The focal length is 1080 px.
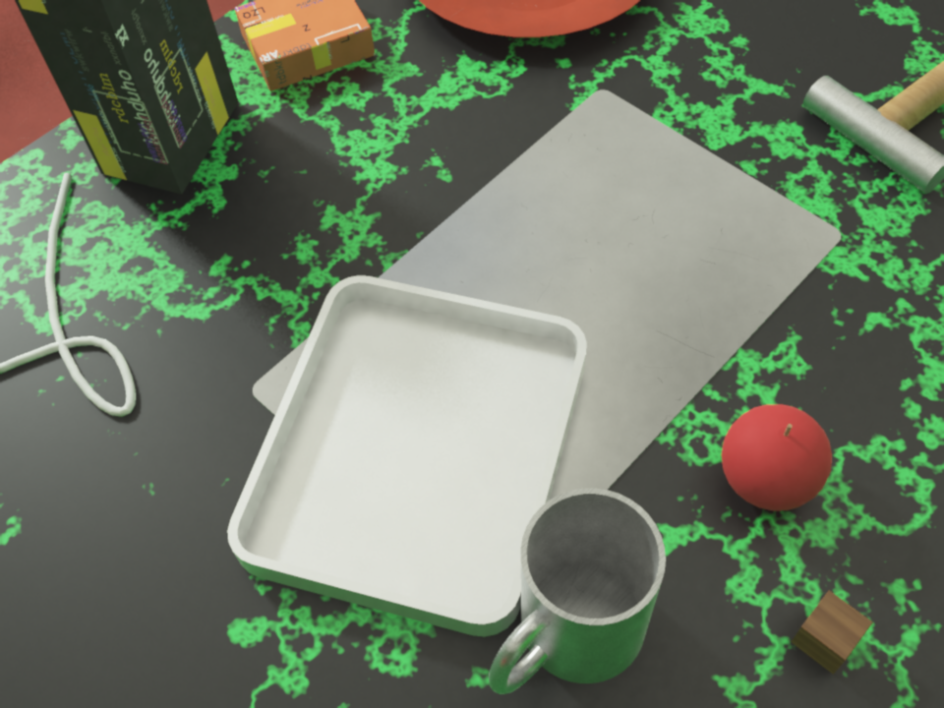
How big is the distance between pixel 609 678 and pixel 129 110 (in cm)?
47.4

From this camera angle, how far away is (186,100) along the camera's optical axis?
758 millimetres

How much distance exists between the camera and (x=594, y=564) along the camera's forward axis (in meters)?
0.619

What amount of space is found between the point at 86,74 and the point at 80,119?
0.054 metres

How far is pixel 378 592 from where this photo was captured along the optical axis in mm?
597

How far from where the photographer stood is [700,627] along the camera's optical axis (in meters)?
0.603

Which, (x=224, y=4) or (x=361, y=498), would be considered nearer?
(x=361, y=498)

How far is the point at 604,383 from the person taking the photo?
68.7 centimetres

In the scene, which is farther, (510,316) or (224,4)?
(224,4)

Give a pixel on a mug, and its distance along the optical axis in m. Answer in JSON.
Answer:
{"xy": [583, 577], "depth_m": 0.617}

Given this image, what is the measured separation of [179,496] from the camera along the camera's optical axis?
2.163ft

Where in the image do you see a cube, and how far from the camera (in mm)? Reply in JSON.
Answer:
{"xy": [831, 632], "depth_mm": 571}

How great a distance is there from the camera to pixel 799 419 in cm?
60.8

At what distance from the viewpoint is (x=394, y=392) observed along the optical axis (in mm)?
686

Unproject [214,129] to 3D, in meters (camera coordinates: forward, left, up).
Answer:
(0.808, 0.192, 0.168)

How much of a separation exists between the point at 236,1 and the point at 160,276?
1654 millimetres

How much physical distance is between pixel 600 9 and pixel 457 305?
0.303 metres

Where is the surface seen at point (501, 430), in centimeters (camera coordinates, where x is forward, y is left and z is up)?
(66.9, -1.9, -4.7)

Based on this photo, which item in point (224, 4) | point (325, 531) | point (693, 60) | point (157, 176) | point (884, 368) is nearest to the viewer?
point (325, 531)
